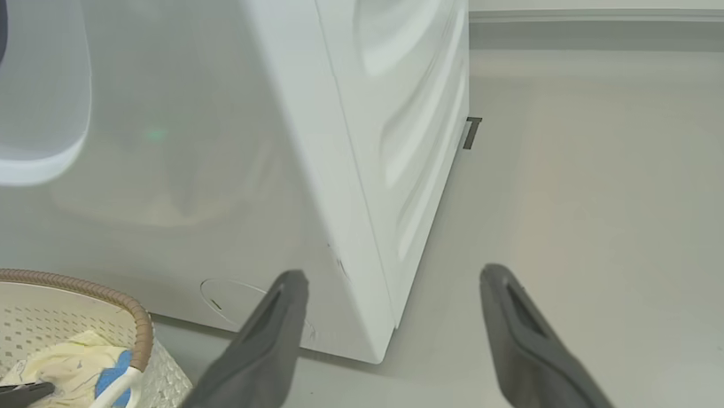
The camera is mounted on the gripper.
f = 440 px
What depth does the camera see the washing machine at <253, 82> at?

It's about 20.3 centimeters away.

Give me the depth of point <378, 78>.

30.4 centimeters or so.

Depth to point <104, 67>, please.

22.7 centimeters or so.

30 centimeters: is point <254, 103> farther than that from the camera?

nope

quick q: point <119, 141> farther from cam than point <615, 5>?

nope

